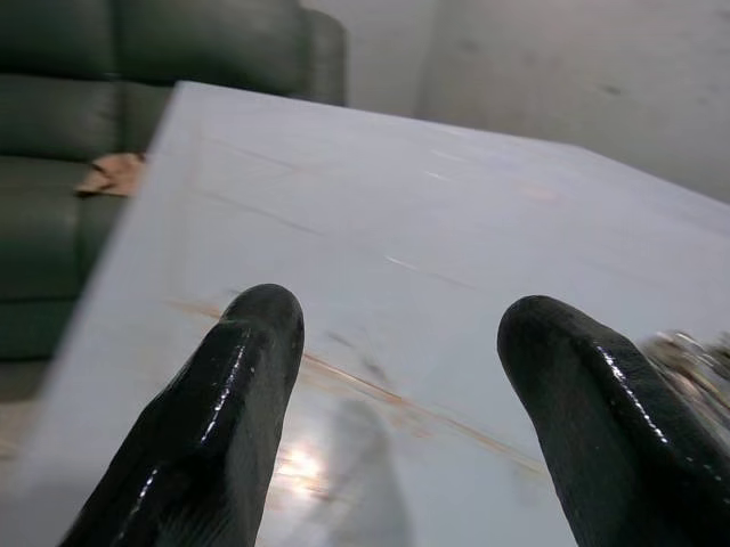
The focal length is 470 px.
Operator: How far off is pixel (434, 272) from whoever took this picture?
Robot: 29.1 cm.
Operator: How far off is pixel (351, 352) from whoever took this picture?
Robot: 20.7 cm.
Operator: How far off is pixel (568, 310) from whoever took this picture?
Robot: 8.7 cm.
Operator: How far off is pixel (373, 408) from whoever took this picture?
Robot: 17.8 cm.
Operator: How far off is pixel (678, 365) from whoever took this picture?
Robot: 22.1 cm.
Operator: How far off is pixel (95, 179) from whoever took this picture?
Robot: 97.1 cm.
